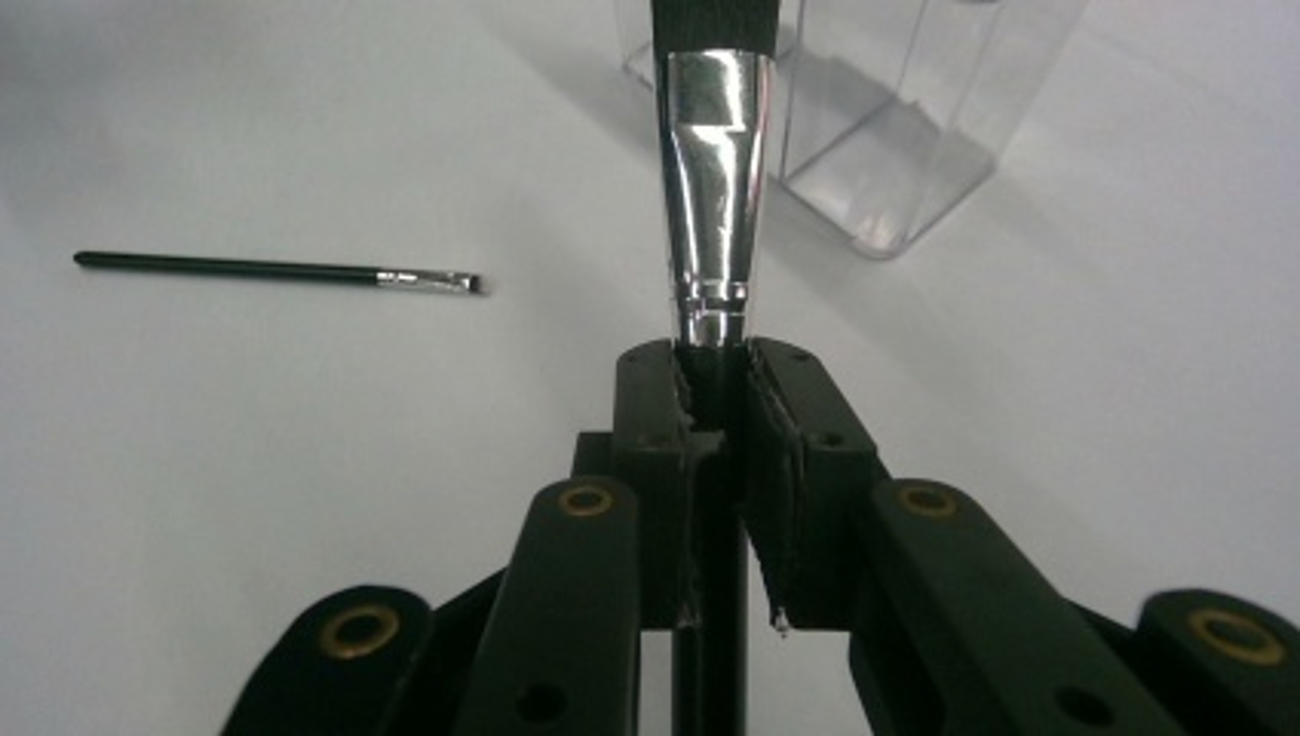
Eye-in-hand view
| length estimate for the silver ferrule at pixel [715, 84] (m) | 0.040 |
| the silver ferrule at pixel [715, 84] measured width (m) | 0.013 |
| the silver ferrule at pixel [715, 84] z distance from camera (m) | 0.089 |
